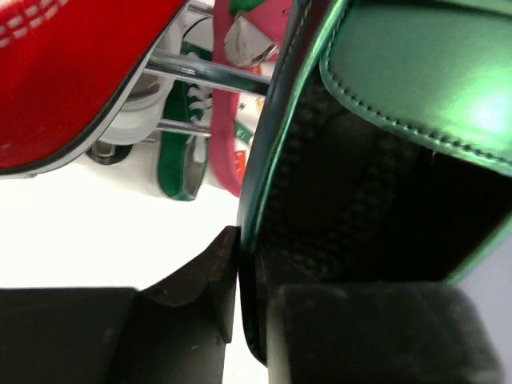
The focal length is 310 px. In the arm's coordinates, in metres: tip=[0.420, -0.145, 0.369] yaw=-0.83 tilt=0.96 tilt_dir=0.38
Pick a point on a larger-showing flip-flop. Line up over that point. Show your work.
Larger-showing flip-flop: pixel (378, 180)
Where the gripper would land: (149, 205)
Offset right in the image ≈ 0.067 m
Offset up in the image ≈ 0.024 m
Image right, in the arm's axes = (cos(yaw), sin(yaw)) = (cos(-0.83), sin(-0.83)) = (0.675, -0.738)
Image up, in the arm's axes = (-sin(yaw), cos(yaw)) = (0.738, 0.675)
Move = offset right · image right + offset up · image up = 0.067 · (0.675, -0.738) + 0.024 · (0.738, 0.675) = (0.063, -0.033) m
Target = tip + move = (0.420, -0.145) + (0.063, -0.033) = (0.483, -0.178) m
Distance to move = √(0.063² + (-0.033)²) = 0.071 m
Lined up before moving (within 0.02 m)? 0.071 ≥ 0.02, so no
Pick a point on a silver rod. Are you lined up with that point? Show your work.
Silver rod: pixel (203, 72)
Where the gripper would land: (149, 205)
Offset right in the image ≈ -0.019 m (measured parallel to the ground, though from here the point appears right of the landing spot)
Offset up in the image ≈ 0.074 m
Image right, in the arm's axes = (cos(yaw), sin(yaw)) = (cos(-0.83), sin(-0.83)) = (0.675, -0.738)
Image up, in the arm's axes = (-sin(yaw), cos(yaw)) = (0.738, 0.675)
Move = offset right · image right + offset up · image up = -0.019 · (0.675, -0.738) + 0.074 · (0.738, 0.675) = (0.042, 0.064) m
Target = tip + move = (0.420, -0.145) + (0.042, 0.064) = (0.462, -0.081) m
Distance to move = √(0.042² + 0.064²) = 0.077 m
Lined up (within 0.02 m)? 0.077 ≥ 0.02, so no
